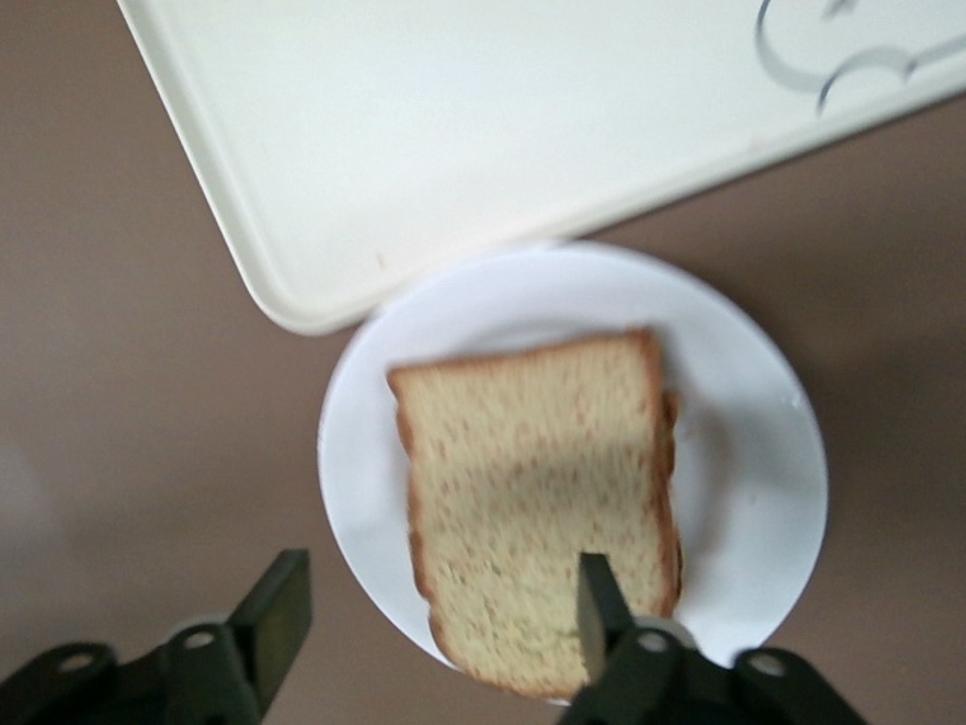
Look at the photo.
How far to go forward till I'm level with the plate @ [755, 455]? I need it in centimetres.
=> About 8.2 centimetres, forward only.
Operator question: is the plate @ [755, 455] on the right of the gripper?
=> Yes
